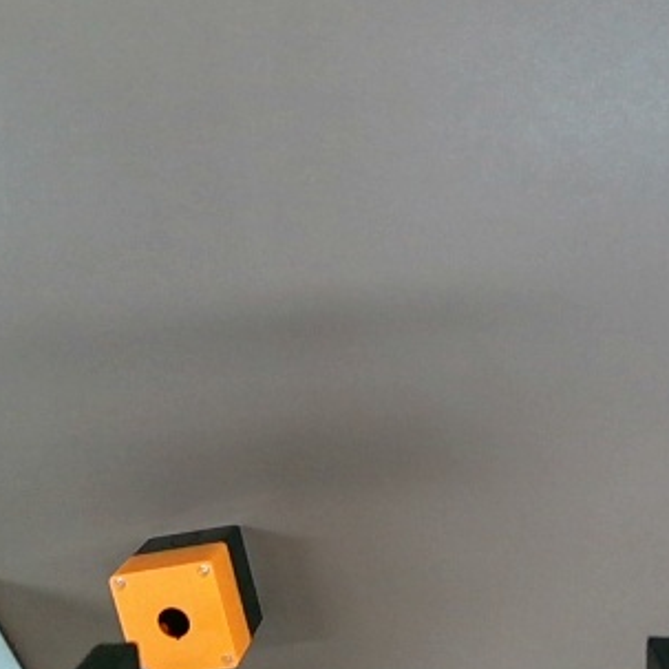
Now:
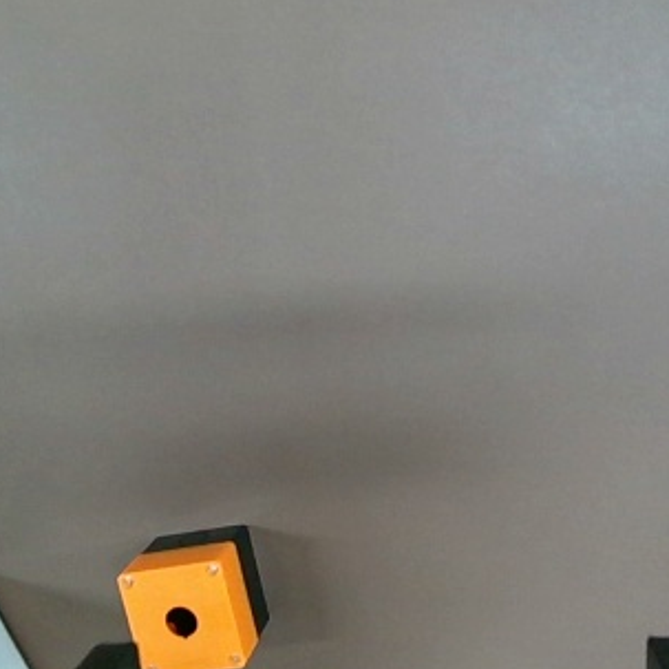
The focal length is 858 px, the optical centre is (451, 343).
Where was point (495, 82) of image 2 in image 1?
[480, 80]
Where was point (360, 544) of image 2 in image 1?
[352, 543]
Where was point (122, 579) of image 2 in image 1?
[114, 581]
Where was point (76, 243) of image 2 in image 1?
[64, 246]
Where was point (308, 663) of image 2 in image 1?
[301, 663]
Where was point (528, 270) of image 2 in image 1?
[516, 267]
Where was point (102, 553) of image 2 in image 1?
[95, 555]
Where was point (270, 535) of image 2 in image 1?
[263, 536]
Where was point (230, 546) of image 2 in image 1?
[222, 547]
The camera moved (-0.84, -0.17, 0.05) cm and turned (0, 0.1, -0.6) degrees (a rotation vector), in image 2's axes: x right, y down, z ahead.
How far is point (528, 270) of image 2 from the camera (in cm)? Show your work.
In image 1: (516, 267)
Lens distortion: small
Without the rotation = (516, 267) rotated by (0, -0.1, 0.6) degrees = (515, 268)
Parallax in x = 515 − 528 = -13 px
Pixels from centre = 515 − 451 = 64 px
Depth = (focal length × move right − pixels from centre × move ahead) / parallax = (858 × (-0.84) − 64 × 0.05) / (-13) = (-720.72 − 3.2) / (-13) = -723.92 / (-13) = 55.7 cm
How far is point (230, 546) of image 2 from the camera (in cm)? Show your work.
In image 1: (222, 547)
Lens distortion: small
Without the rotation = (222, 547) rotated by (0, -0.1, 0.6) degrees = (218, 545)
Parallax in x = 218 − 230 = -12 px
Pixels from centre = 218 − 451 = -233 px
Depth = (focal length × move right − pixels from centre × move ahead) / parallax = (858 × (-0.84) − (-233) × 0.05) / (-12) = (-720.72 − (-11.65)) / (-12) = -709.07 / (-12) = 59.1 cm
